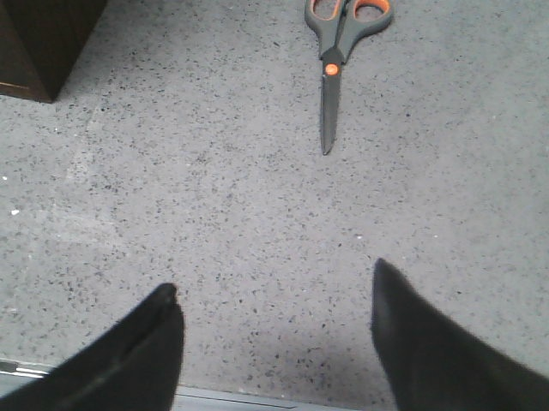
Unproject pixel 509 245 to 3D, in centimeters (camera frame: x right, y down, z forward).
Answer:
(16.1, 3.4, 29.0)

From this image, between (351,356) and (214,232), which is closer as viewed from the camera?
(351,356)

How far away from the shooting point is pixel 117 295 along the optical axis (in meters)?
0.246

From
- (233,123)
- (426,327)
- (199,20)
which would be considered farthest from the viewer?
(199,20)

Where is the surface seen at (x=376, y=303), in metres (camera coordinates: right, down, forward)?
(0.028, 0.029, 0.114)

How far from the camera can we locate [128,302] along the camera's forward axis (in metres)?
0.245

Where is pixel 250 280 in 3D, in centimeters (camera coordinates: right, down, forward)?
(-1.3, 5.2, 26.0)

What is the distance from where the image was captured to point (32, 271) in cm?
24.8

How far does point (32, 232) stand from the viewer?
25.8cm

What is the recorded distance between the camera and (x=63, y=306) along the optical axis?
240 millimetres

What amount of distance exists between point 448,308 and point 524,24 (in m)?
0.308

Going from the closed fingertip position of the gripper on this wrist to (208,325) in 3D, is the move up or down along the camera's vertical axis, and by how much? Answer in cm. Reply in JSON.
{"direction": "down", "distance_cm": 4.3}

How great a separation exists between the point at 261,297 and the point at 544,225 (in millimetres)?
208

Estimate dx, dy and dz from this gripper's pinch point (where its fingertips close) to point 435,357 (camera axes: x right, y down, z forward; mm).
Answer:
(27, -2, -38)

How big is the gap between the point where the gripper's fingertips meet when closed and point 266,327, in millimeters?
138

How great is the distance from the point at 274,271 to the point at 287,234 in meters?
0.027

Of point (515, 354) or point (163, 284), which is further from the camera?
point (515, 354)

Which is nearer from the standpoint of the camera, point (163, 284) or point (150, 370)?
point (150, 370)

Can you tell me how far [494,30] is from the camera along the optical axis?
401 mm

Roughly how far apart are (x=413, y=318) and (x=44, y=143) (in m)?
0.278

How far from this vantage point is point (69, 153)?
28.7 centimetres

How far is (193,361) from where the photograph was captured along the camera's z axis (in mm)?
234

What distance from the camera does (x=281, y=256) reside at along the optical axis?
0.269 meters

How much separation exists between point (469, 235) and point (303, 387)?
6.02 inches

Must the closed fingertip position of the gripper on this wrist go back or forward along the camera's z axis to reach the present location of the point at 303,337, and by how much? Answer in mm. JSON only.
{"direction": "forward", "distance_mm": 130}

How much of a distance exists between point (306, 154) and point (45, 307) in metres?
0.192

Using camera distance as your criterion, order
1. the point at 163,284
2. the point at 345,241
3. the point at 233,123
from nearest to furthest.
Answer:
the point at 163,284 → the point at 345,241 → the point at 233,123
